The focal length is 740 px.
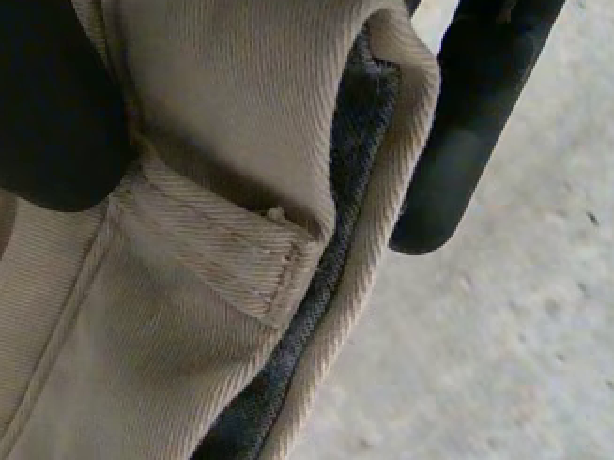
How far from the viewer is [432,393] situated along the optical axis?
66.7 cm

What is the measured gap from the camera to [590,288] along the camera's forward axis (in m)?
0.636

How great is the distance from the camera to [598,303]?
2.074 feet

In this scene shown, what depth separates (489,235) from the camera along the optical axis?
0.670 meters

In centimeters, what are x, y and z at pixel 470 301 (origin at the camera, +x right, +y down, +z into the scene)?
(13.8, 6.1, 66.8)

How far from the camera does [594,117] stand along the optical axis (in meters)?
0.655

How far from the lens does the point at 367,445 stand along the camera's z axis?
0.679 metres

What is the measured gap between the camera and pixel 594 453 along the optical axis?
2.025 feet

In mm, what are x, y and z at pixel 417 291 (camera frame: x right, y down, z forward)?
(97, 55, 685)

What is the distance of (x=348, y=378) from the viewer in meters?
0.695

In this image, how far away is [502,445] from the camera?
2.101ft
